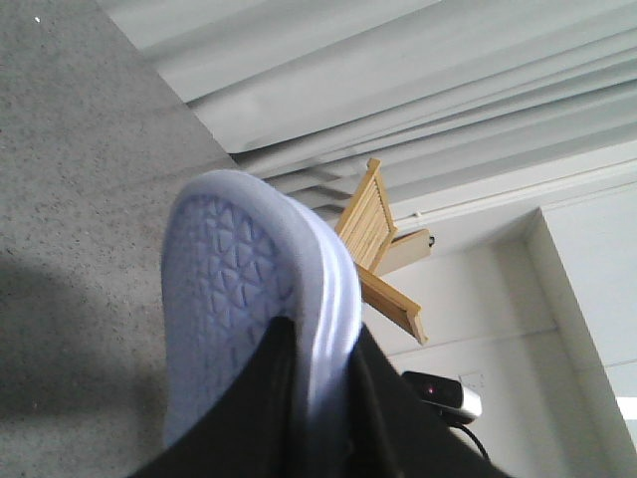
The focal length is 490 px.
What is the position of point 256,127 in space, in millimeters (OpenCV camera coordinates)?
(-112, -163, 876)

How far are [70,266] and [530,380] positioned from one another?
5.621ft

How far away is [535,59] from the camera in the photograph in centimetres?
84.6

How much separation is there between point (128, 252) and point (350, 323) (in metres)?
0.449

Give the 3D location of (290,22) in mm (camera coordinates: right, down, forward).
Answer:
(-40, -269, 675)

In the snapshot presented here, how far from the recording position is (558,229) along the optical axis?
1549mm

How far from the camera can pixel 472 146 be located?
3.652 feet

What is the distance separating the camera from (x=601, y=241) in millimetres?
1511

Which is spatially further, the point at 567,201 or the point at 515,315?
the point at 515,315

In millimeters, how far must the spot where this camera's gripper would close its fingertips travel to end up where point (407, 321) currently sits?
892

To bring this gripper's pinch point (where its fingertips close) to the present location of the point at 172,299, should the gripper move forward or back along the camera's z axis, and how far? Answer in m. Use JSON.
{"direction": "forward", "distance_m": 0.053}

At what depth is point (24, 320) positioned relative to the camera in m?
0.353

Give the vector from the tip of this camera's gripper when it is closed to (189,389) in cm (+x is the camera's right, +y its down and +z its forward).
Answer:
(-4.1, 2.1, 4.1)

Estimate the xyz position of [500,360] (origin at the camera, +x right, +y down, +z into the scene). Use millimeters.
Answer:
(653, 512, 1783)

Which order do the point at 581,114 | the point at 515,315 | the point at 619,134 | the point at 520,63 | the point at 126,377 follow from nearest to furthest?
the point at 126,377
the point at 520,63
the point at 581,114
the point at 619,134
the point at 515,315

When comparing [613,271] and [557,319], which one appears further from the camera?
[557,319]

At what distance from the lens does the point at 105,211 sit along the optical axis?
0.484 meters

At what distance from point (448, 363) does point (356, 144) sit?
1.126m

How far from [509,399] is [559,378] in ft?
0.612

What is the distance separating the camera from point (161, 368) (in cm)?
51.9

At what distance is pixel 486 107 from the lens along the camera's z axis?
0.976 metres

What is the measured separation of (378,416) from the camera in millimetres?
76

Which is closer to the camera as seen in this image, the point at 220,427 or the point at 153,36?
the point at 220,427

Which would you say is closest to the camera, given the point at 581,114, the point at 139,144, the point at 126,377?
the point at 126,377

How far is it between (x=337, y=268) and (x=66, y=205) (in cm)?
38.8

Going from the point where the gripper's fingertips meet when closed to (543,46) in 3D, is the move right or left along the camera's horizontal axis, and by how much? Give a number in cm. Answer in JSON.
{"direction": "right", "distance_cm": 37.1}

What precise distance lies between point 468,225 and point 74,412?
141.9 cm
